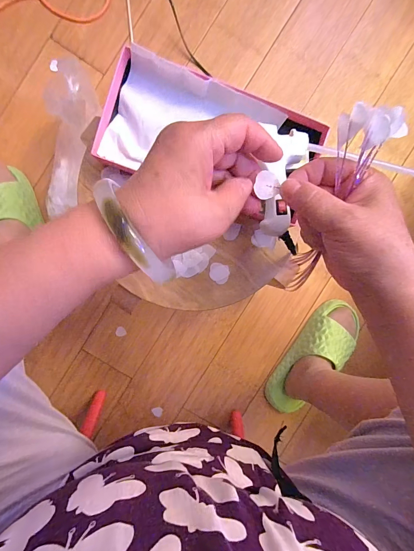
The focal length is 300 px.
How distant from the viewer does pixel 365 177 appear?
214mm

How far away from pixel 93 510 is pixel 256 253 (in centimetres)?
26.6

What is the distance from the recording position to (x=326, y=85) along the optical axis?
0.639 m

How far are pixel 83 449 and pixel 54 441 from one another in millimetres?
51

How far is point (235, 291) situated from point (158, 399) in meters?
0.417

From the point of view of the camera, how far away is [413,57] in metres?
0.649

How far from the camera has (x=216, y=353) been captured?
25.76 inches

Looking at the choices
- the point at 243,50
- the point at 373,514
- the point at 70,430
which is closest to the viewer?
the point at 373,514

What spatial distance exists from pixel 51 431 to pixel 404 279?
352 mm

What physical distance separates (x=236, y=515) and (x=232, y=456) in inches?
4.52

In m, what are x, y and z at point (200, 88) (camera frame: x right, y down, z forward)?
(-0.007, -0.192, 0.305)

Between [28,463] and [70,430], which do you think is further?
[70,430]

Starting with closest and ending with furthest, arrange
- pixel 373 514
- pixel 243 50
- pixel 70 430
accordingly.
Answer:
pixel 373 514 < pixel 70 430 < pixel 243 50

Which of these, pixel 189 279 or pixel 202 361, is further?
pixel 202 361

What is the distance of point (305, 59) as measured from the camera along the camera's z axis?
63.1cm

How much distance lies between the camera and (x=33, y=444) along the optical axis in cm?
28.2

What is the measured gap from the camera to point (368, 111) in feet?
0.611

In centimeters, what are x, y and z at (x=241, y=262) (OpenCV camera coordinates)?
(4.0, -1.5, 34.2)

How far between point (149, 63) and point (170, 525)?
37.3cm

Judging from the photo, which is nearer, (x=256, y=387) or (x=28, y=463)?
(x=28, y=463)

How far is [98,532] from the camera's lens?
0.152 metres

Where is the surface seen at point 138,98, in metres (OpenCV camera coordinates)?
(-0.072, -0.186, 0.312)

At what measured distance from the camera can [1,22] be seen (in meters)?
0.575
